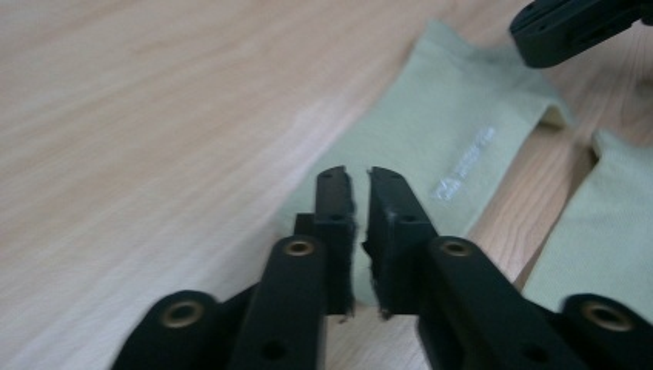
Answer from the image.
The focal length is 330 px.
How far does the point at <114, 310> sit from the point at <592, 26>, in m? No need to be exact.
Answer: 0.22m
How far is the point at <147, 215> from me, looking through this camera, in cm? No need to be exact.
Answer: 14cm
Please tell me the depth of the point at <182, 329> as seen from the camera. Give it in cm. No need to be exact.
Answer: 5cm
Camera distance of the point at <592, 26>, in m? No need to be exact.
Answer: 0.14m
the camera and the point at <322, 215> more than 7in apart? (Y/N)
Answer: N
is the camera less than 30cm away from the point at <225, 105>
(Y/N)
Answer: Y
